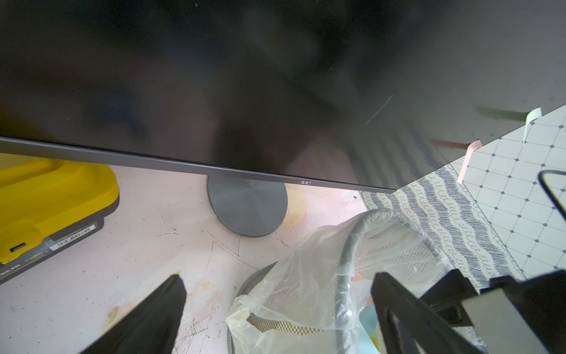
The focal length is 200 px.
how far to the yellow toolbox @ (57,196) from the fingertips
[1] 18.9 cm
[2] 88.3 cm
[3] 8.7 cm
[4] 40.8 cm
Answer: [1]
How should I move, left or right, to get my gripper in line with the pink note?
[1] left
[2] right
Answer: [2]
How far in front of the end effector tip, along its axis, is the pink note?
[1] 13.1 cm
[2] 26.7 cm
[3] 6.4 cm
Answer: [2]
